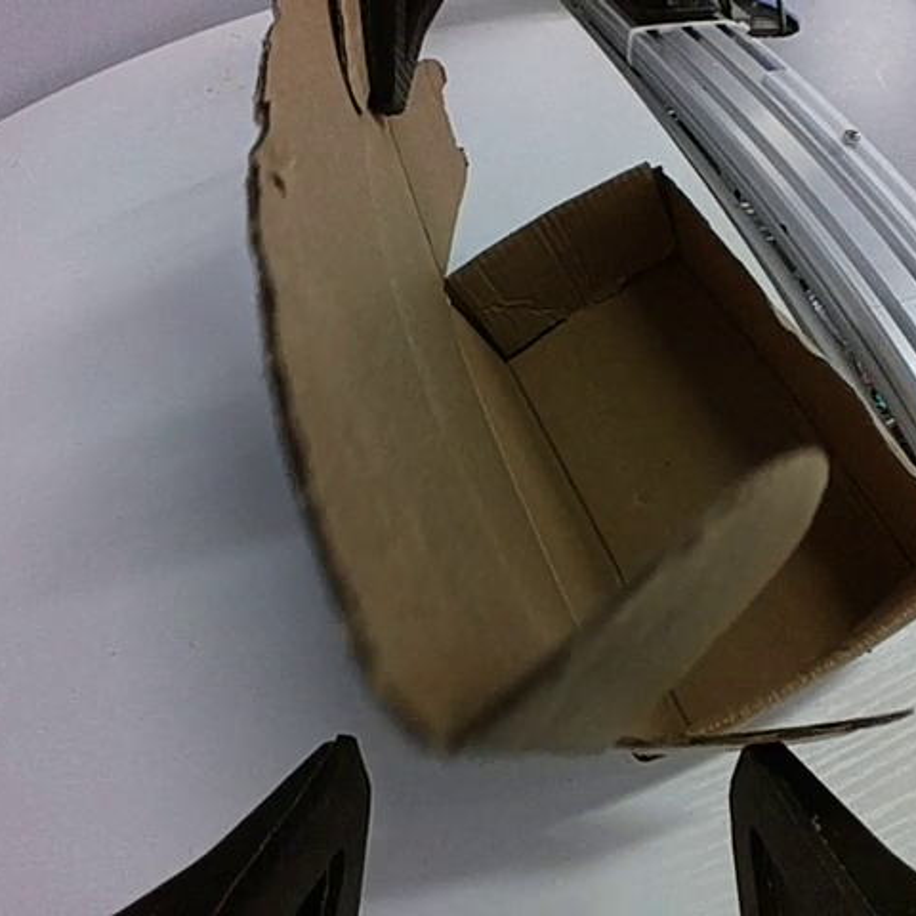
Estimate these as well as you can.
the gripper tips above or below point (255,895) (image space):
Above.
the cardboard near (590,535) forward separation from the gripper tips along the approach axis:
13.4 centimetres.
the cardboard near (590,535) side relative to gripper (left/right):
Right.
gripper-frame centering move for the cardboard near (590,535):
Right by 1.4 centimetres; down by 4.0 centimetres.
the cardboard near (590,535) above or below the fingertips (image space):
Above.
